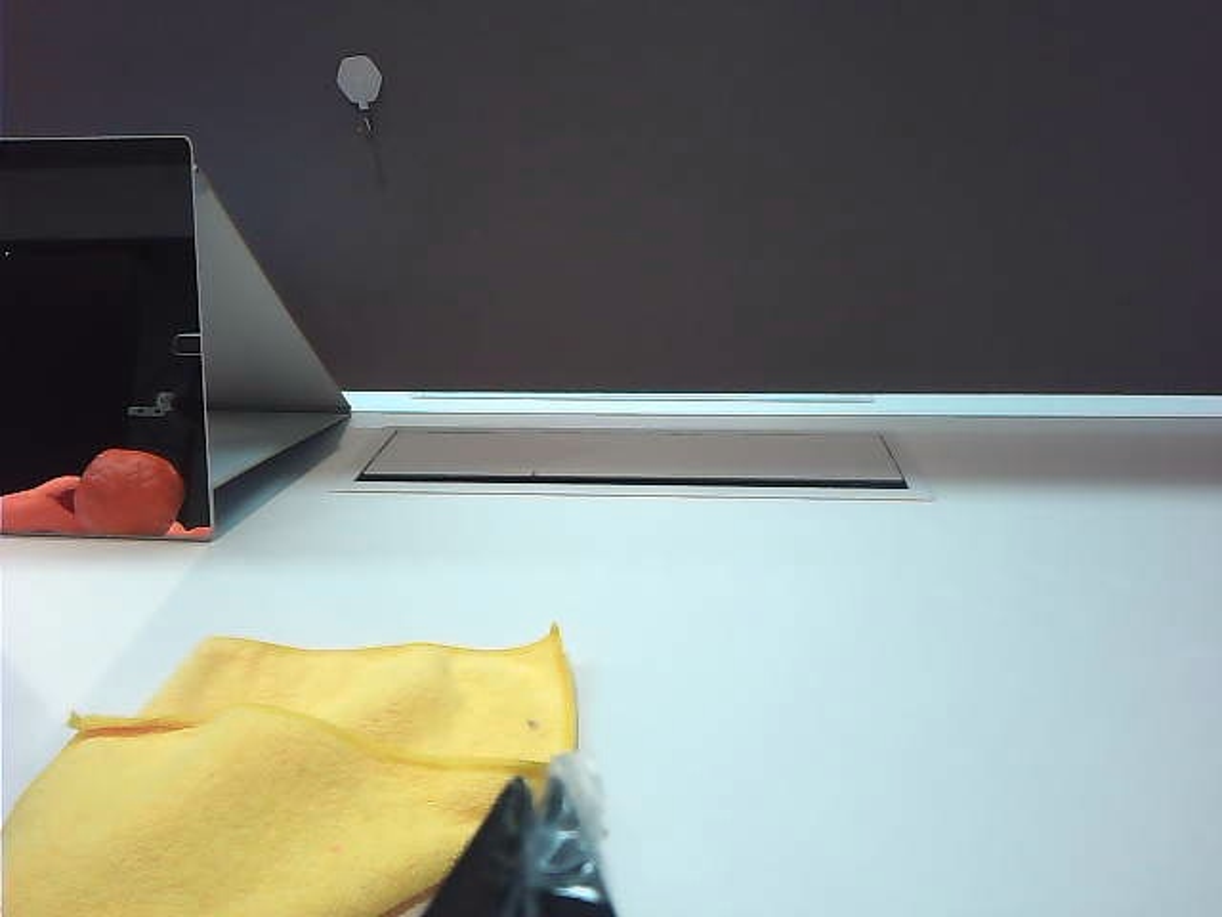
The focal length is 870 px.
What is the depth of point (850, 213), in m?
0.63
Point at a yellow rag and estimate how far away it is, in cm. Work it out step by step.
Location: (287, 782)
Opposite edges: (32, 783), (540, 772)
Apparent span = sqrt((540 - 32)^2 + (783 - 772)^2) = 508 px
True span: about 18.2 cm
Depth = focal length * true span / apparent span = 870 * 18.2 / 508 = 31.2 cm
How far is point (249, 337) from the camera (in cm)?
61.2
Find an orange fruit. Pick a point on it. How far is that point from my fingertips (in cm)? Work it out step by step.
Where the fingertips would meet: at (540, 794), depth: about 9.6 cm
Orange fruit: at (128, 495), depth: about 51.7 cm
Ahead = object depth - fingertip depth = 51.7 - 9.6 = 42.1 cm
Right of the fingertips: about -28.3 cm
Down from the fingertips: about -1.3 cm
Distance = sqrt(ahead^2 + right^2 + down^2) = sqrt(42.1^2 + (-28.3)^2 + (-1.3)^2) = 50.7 cm
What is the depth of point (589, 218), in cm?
64.0
